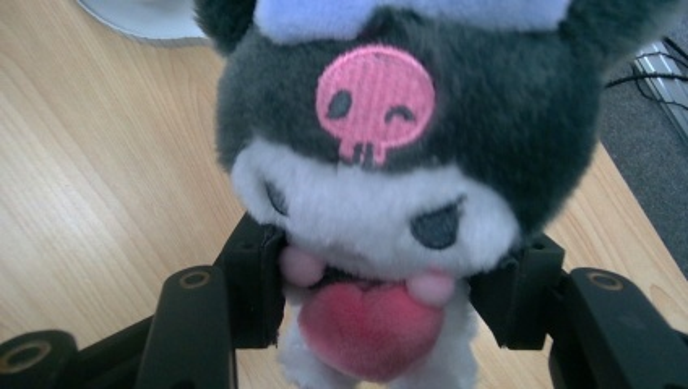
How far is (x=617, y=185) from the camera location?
1.037 feet

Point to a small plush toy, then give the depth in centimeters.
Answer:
[382,170], 6.9 centimeters

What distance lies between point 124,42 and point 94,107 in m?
0.06

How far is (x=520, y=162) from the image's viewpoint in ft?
0.21

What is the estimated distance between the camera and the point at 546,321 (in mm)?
75

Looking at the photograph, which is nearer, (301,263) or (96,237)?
(301,263)

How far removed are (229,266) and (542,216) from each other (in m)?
0.07

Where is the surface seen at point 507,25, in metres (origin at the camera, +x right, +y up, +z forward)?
(0.029, 0.030, 0.062)

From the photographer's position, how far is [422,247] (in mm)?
73

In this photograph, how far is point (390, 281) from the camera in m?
0.08

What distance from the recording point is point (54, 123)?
278 mm

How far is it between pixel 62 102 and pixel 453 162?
1.081ft

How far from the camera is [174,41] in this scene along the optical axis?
0.28 meters

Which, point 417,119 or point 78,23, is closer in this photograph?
point 417,119

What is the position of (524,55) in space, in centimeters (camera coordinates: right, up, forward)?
(3.2, 2.4, 6.1)

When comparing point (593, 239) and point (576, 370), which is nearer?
point (576, 370)

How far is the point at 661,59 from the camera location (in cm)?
98.4

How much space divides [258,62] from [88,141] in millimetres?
282
